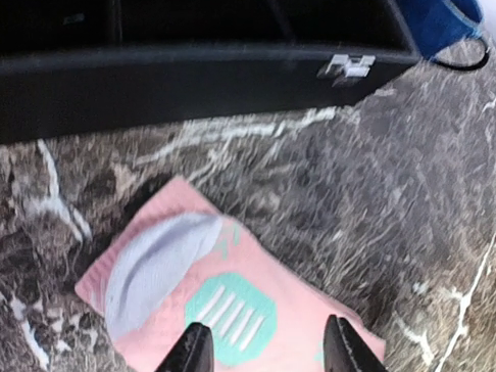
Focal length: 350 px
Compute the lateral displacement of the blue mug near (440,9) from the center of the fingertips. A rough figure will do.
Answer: 6 inches to the right.
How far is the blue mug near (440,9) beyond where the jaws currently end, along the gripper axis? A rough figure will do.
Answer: 8 inches.
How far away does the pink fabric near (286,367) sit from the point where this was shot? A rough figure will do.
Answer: 7 inches.
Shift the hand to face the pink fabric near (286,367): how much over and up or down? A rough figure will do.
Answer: 0 inches to the right and 4 inches down.
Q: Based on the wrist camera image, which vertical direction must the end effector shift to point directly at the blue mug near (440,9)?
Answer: Up.
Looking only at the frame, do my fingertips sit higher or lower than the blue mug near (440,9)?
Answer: Lower.
